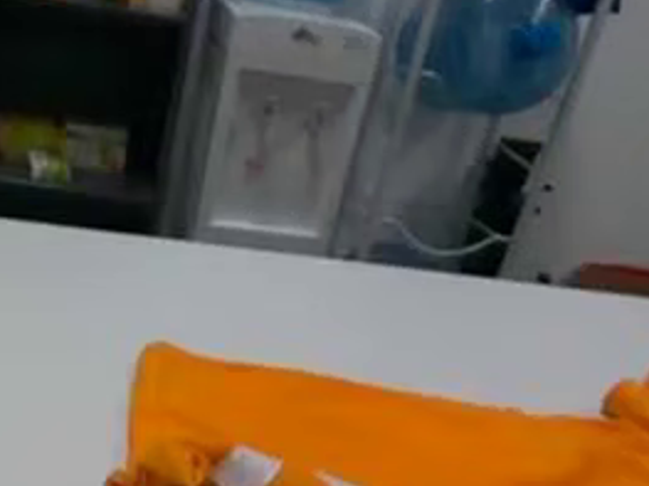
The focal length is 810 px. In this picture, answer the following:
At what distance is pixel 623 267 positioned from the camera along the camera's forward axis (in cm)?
241.7

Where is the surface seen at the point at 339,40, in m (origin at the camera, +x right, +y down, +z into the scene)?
(0.019, -0.380, 1.608)

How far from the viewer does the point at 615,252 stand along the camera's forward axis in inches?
94.63

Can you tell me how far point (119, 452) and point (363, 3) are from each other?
66.83 inches

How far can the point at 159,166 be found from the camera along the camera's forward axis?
1.826 metres

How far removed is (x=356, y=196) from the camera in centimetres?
208.8

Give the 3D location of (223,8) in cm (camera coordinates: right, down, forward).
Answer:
(-20.7, -46.6, 165.4)

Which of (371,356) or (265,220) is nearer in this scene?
(371,356)

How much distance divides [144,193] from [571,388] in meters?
1.295

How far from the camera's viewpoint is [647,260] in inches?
95.98

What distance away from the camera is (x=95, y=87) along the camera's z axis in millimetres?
1866

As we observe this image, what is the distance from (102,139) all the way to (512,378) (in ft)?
4.648

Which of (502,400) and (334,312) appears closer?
(502,400)

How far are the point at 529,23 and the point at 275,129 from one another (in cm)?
49.5

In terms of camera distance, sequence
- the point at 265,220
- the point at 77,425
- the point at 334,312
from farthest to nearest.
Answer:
the point at 265,220, the point at 334,312, the point at 77,425

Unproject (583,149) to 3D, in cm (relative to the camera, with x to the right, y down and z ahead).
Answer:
(63.6, -23.0, 225.7)

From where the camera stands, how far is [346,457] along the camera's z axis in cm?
42.0

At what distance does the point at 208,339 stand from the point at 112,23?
146.1cm

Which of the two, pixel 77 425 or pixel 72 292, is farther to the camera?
pixel 72 292

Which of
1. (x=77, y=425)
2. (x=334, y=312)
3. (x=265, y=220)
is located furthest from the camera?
(x=265, y=220)

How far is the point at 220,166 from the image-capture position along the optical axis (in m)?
1.654

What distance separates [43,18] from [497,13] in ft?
3.121

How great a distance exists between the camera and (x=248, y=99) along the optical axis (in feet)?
5.302
